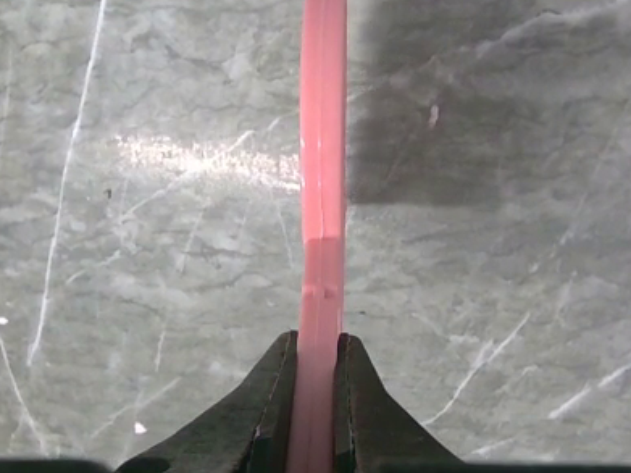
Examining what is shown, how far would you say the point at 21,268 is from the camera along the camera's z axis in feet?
1.216

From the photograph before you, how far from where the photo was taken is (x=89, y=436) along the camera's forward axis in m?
0.411

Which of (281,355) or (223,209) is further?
(223,209)

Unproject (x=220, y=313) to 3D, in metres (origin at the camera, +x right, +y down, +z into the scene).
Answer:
(-0.050, 0.041, 0.339)

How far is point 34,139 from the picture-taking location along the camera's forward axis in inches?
13.11

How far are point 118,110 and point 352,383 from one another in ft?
0.800

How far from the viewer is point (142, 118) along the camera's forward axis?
308mm

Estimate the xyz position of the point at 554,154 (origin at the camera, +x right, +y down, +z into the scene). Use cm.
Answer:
(9.7, -3.3, 25.5)

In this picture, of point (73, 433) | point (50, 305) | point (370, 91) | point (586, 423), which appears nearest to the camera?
point (370, 91)

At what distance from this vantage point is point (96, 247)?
1.140 feet

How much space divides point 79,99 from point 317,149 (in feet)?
0.688

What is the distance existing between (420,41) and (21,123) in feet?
0.681

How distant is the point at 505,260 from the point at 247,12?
0.506 ft

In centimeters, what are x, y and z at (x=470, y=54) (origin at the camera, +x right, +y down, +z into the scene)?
(6.1, -7.2, 25.1)

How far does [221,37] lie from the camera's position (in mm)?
281

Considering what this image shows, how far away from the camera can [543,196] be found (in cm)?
26.2

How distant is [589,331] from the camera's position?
27.7cm

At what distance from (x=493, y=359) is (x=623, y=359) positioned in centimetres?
5.8

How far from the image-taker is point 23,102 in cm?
32.7

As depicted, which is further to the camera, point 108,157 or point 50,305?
point 50,305

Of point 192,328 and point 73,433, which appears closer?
point 192,328

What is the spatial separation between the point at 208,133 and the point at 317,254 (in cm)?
17.0

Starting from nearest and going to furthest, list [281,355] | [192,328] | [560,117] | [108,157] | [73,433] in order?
[281,355]
[560,117]
[108,157]
[192,328]
[73,433]
